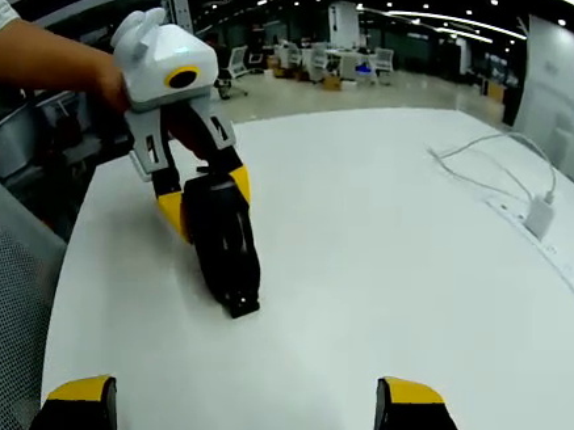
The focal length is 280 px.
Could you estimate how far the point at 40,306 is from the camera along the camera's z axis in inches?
7.95

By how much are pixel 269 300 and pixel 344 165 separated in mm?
260

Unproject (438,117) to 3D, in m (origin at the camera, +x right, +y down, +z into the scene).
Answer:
(0.453, -0.294, 0.704)

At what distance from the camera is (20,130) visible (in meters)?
0.713

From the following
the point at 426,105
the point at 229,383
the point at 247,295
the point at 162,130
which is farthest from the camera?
the point at 426,105

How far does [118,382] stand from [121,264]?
131 mm

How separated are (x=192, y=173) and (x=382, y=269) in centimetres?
31.1

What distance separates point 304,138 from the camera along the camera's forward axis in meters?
0.498

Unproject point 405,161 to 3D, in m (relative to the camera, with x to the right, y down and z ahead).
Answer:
(0.198, -0.090, 0.430)

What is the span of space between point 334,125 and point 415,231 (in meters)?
0.348

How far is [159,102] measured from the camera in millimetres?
211

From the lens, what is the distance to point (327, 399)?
0.493 ft

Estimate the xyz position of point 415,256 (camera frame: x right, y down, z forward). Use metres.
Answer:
(0.130, 0.038, 0.257)

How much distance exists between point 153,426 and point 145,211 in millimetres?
261

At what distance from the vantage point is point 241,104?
3172mm

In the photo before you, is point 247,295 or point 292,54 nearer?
point 247,295

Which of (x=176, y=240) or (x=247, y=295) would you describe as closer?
(x=247, y=295)

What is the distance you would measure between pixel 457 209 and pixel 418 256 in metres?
0.131

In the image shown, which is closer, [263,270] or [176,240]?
[263,270]

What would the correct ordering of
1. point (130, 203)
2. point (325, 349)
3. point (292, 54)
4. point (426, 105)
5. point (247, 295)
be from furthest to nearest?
point (292, 54) → point (426, 105) → point (130, 203) → point (247, 295) → point (325, 349)

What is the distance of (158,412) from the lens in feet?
0.440

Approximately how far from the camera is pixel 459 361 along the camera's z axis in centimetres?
16.5

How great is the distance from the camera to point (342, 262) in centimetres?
25.0
